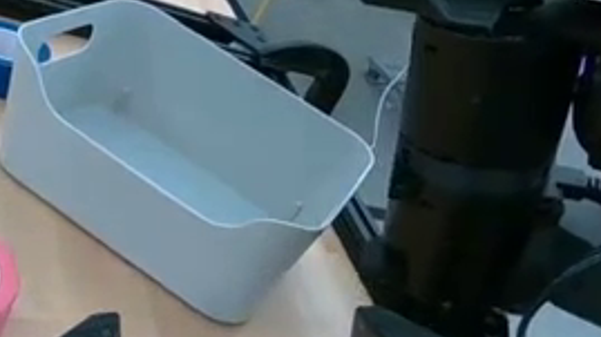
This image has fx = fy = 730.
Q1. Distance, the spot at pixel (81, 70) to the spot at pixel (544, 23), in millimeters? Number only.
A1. 295

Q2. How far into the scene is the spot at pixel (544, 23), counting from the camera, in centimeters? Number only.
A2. 26.0

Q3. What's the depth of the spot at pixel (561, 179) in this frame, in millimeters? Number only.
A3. 318

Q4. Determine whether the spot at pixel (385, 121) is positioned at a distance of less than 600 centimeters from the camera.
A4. Yes.

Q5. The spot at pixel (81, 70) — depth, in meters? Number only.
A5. 0.455

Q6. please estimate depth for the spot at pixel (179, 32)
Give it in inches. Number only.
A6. 18.5

